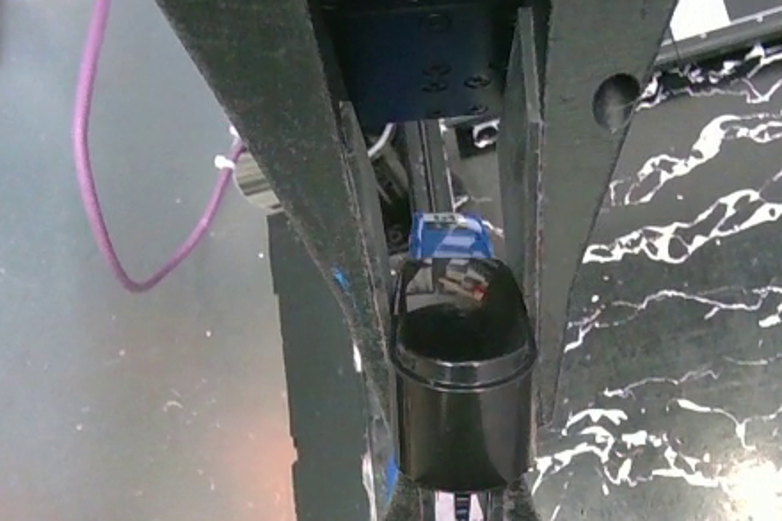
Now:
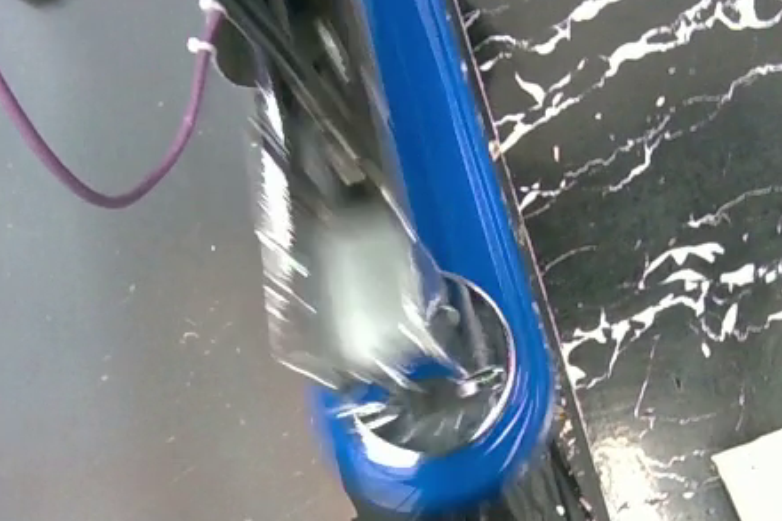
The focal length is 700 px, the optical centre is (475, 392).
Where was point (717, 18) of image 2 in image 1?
[641, 248]
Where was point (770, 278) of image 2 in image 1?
[657, 443]
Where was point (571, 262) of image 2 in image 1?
hidden
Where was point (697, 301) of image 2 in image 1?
[603, 451]
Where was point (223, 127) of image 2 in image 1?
[234, 233]
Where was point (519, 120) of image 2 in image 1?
hidden
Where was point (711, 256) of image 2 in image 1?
[617, 420]
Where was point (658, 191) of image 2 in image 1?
[585, 364]
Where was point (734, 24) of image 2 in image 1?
[653, 255]
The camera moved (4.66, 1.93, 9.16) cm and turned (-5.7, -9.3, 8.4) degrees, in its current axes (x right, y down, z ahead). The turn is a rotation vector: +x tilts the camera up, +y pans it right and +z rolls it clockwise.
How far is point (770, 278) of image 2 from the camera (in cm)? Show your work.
Same point in image 1: (657, 443)
Lens distortion: small
With the camera's turn undone = (657, 443) rotated by (5.7, 9.3, -8.4) degrees = (785, 337)
Disparity in y = 337 - 278 = 59 px
Pixels from centre = 337 - 392 = -55 px
Depth = (focal length * move down - pixels from centre * move ahead) / disparity = (700 * 1.93 - (-55) * 9.16) / 59 = (1351 - (-503.8)) / 59 = 1854.8 / 59 = 31.4 cm
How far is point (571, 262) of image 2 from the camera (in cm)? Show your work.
Same point in image 1: hidden, so can't triangulate
Depth ~ 34.2 cm
